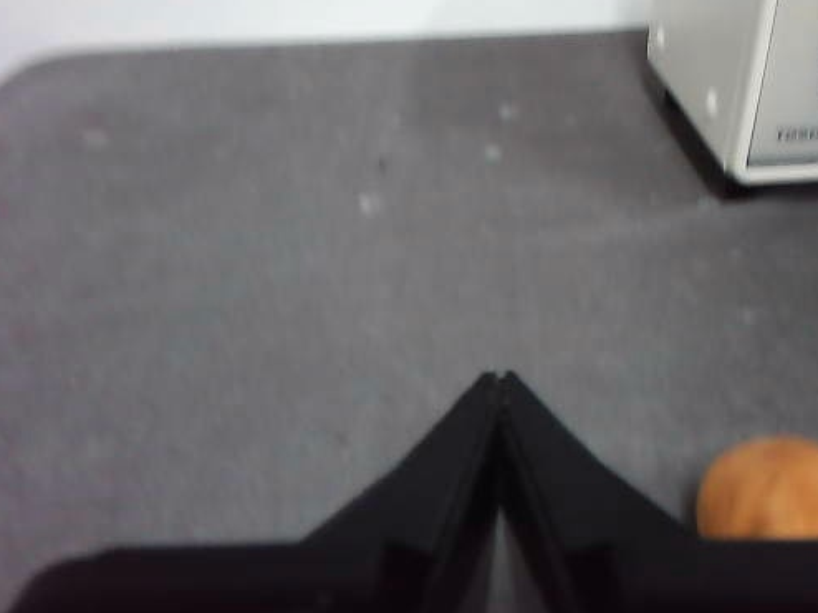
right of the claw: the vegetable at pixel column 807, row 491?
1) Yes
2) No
1)
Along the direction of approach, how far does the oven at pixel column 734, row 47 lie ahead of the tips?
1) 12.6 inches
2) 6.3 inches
1)
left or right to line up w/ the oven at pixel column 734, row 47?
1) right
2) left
1)
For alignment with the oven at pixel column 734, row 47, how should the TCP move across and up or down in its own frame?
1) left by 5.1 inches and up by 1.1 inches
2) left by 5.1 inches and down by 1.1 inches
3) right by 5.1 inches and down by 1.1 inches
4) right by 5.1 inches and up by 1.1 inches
4)
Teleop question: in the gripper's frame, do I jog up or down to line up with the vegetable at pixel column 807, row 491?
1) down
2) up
1)
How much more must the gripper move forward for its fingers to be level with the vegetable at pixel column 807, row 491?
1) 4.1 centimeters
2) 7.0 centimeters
2)
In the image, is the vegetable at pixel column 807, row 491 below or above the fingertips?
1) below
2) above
1)
